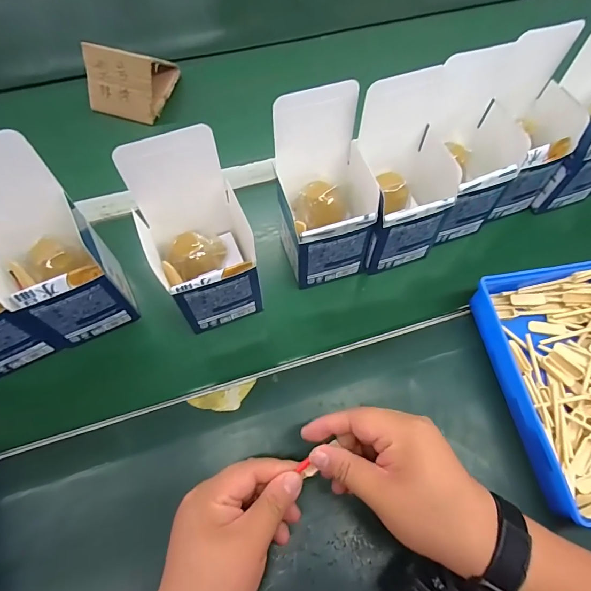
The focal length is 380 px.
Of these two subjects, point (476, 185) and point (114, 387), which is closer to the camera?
point (476, 185)

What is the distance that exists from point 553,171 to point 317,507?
45.0 centimetres

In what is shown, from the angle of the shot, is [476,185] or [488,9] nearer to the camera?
[476,185]

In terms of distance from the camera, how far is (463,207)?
41.1cm

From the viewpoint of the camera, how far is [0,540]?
329mm

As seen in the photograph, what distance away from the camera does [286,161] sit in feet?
1.240

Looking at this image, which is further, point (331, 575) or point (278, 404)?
point (278, 404)

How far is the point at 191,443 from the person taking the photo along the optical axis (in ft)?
1.185

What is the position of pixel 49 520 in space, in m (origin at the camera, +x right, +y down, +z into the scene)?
(-0.221, 0.203, 0.332)

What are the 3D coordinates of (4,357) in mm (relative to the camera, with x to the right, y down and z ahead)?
(-288, 62, 374)

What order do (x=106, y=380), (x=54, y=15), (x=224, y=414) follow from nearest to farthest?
(x=224, y=414)
(x=106, y=380)
(x=54, y=15)

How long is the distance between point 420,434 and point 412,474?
0.089 feet

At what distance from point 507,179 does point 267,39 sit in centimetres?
67.1

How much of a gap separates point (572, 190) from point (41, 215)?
581 millimetres

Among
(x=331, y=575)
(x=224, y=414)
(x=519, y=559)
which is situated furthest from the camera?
(x=224, y=414)

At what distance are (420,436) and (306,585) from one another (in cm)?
17.2

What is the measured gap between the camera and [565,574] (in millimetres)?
243

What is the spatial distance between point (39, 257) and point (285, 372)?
0.251 metres

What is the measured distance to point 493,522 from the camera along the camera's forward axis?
0.239 m

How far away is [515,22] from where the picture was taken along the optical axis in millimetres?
754

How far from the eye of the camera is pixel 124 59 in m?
0.531

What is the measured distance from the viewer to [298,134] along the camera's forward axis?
1.169 ft

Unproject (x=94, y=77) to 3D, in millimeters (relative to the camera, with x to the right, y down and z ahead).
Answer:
(-282, -306, 548)
